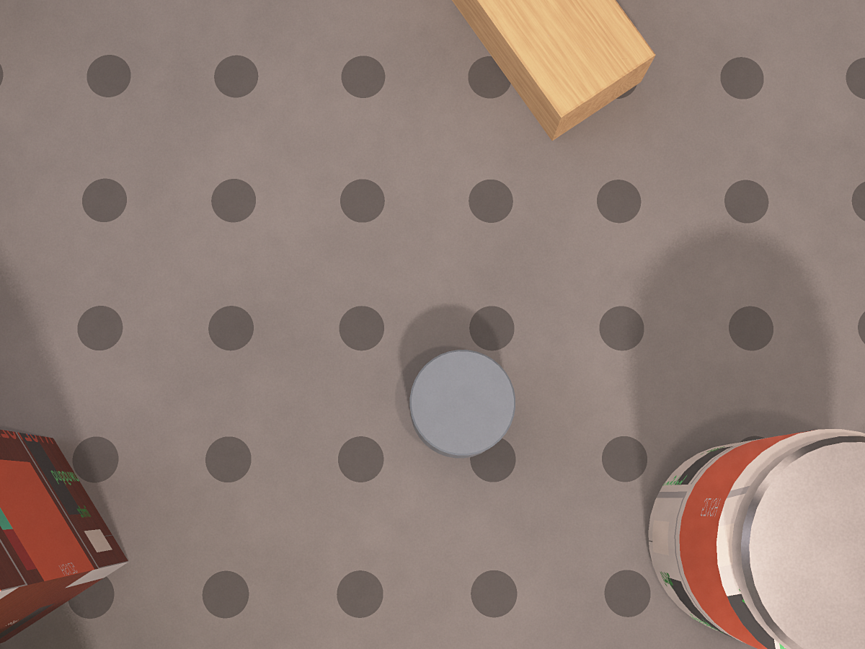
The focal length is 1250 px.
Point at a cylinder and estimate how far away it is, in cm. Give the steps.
Pixel: (462, 403)
Edge pixels: (462, 350), (462, 457)
Span in the image = 457 − 350 = 107 px
True span ≈ 4.2 cm
Distance = focal length × true span / span in the image = 1250 × 4.2 / 107 = 49.1 cm
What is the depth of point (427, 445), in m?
0.511
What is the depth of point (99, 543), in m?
0.487
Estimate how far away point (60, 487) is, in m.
0.483
